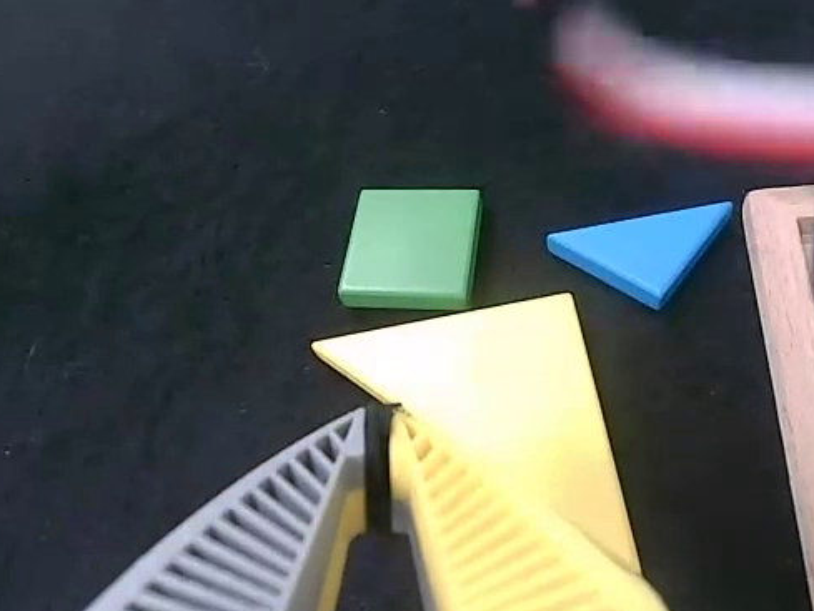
Once the image is turned upside down by a half-turn rotation, is the yellow triangle at (498, 377) on the right or left of the light blue triangle at (641, 253)?
Answer:
right
On a mirror-reversed display of this view, which side of the light blue triangle at (641, 253) would the green square show up on, right or left?
Answer:
right
